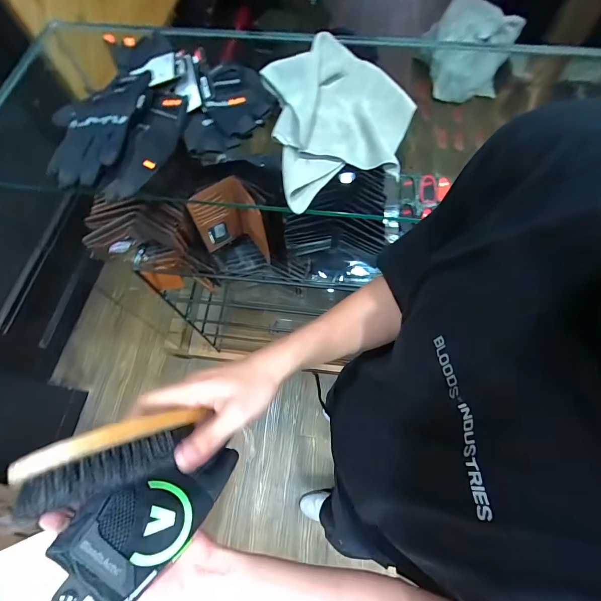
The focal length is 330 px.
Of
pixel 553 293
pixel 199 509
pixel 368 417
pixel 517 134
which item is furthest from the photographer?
pixel 368 417

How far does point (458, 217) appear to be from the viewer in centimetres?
27.3

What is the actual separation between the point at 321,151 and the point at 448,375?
0.362 metres

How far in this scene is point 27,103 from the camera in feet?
3.634

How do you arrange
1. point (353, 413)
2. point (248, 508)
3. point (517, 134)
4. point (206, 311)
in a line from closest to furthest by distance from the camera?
point (517, 134) → point (353, 413) → point (206, 311) → point (248, 508)

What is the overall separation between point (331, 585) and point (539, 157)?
0.412m

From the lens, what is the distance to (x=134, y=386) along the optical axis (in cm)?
139.9

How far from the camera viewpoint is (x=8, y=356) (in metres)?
1.306

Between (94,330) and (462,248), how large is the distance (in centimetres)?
172.3

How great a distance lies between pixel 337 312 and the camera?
1.361ft

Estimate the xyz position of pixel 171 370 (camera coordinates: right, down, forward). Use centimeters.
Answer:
(-59.4, 32.1, 152.1)

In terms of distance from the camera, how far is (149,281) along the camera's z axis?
863mm

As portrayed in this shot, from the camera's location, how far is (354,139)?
1.589 feet

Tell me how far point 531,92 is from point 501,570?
257.6 cm

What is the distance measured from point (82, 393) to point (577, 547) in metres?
1.741

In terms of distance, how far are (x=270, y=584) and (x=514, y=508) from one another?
253 mm

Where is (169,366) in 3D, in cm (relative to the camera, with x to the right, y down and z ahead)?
(-60.1, 30.4, 151.5)

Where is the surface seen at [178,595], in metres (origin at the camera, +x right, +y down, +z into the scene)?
(-0.106, 0.257, 0.288)

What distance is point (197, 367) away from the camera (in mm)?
1589

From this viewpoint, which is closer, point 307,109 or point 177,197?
point 307,109

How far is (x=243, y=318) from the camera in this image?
1150 millimetres

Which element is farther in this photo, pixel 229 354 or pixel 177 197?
pixel 229 354
